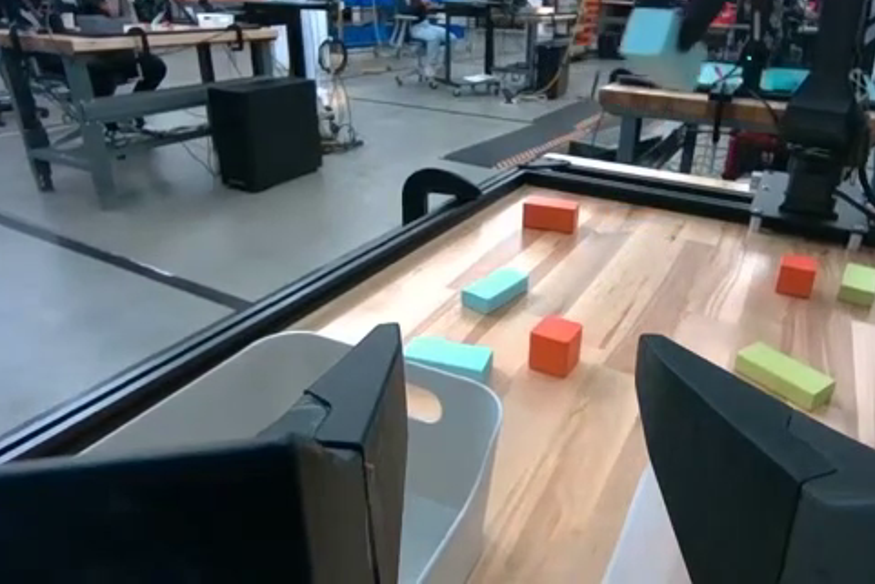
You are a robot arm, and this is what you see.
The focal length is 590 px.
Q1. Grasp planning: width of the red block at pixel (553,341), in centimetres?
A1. 3.6 centimetres

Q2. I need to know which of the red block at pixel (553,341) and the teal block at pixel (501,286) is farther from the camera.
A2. the teal block

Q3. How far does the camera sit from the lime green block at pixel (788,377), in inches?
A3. 15.9 inches

